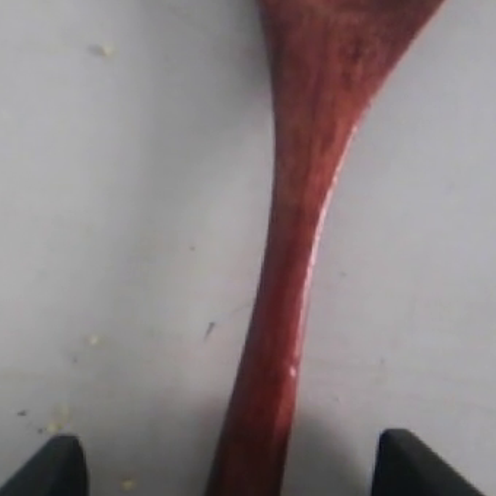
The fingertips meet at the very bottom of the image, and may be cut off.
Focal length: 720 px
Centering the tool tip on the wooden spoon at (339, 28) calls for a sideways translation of 1.7 centimetres right.
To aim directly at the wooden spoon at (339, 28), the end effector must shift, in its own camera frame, up.
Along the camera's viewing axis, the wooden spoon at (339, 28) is 10.9 centimetres out.
